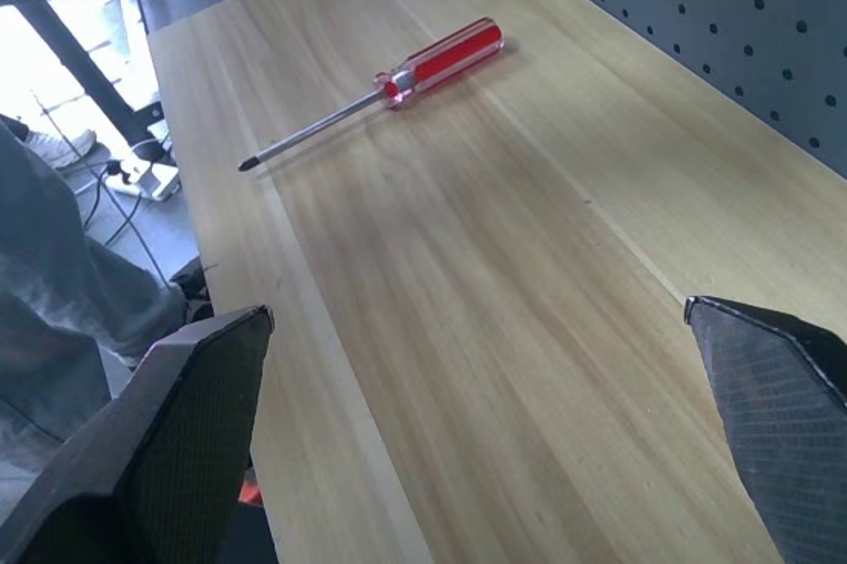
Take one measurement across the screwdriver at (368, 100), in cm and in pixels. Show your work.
Real size: about 18.2 cm
Opposite edges: (241, 171), (499, 29)
Size in the image = sqrt((499 - 241)^2 + (171 - 29)^2) = 294 px
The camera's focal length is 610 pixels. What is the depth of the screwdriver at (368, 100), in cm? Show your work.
Distance from the camera = focal length * real size / size in the image = 610 * 18.2 / 294 = 37.8 cm
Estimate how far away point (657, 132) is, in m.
0.314
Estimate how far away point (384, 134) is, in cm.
36.7
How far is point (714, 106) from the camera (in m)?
0.315
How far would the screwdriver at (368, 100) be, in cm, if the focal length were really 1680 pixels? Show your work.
Distance from the camera = focal length * real size / size in the image = 1680 * 18.2 / 294 = 104.0 cm
